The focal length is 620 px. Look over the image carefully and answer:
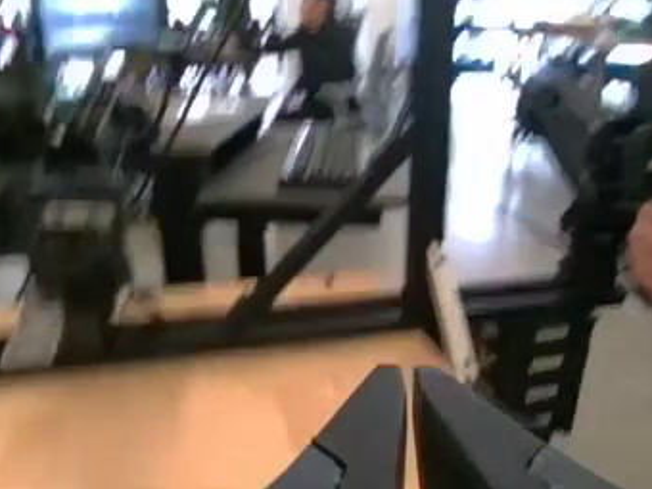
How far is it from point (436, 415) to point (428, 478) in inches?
0.47

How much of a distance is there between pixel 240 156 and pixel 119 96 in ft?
1.82

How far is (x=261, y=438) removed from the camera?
0.54 m

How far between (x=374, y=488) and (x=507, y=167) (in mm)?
4081

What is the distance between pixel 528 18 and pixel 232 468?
12.973ft

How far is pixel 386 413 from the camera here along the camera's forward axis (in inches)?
3.24

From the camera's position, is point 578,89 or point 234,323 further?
point 578,89

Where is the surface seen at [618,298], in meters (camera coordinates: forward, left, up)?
(0.793, -0.384, -0.071)

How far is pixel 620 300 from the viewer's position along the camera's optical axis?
79.7 cm

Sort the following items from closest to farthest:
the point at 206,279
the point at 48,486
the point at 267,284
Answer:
the point at 48,486 → the point at 267,284 → the point at 206,279

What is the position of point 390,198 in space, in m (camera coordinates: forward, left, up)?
(0.990, -0.103, 0.071)

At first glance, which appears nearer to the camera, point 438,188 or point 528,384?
point 438,188

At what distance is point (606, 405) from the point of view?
194.3 cm

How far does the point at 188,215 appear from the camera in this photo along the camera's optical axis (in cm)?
101.0

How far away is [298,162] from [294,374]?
21.42 inches

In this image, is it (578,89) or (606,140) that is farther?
(578,89)

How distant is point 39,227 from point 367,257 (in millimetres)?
544

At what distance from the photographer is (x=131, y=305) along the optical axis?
2.407 feet

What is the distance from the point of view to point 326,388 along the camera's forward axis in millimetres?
607

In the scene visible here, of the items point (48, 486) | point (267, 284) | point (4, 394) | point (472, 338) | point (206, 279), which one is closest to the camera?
point (48, 486)

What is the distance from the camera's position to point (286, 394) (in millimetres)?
600

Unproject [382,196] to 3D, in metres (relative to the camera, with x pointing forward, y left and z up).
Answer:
(0.989, -0.091, 0.074)

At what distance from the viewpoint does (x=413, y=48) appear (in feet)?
2.02
